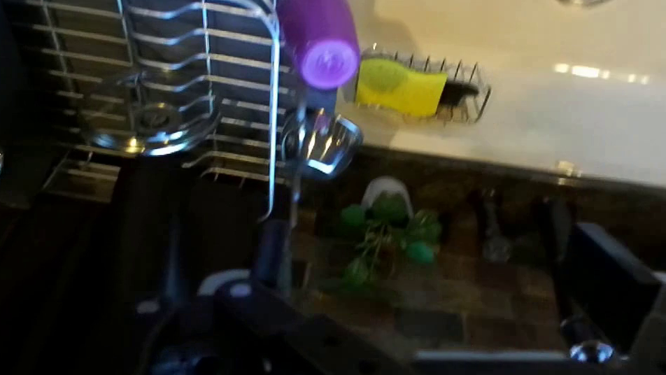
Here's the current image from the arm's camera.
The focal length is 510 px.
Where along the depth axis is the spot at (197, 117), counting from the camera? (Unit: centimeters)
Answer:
Close to 59 centimeters.
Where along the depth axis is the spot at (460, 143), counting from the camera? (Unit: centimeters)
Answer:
Close to 73 centimeters.
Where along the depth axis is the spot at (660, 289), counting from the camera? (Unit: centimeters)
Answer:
Close to 12 centimeters.
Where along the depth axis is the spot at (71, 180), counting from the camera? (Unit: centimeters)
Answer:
Close to 68 centimeters.
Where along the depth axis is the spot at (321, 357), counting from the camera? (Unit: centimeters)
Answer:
Close to 9 centimeters.
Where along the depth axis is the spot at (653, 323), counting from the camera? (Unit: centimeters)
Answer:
Close to 10 centimeters.
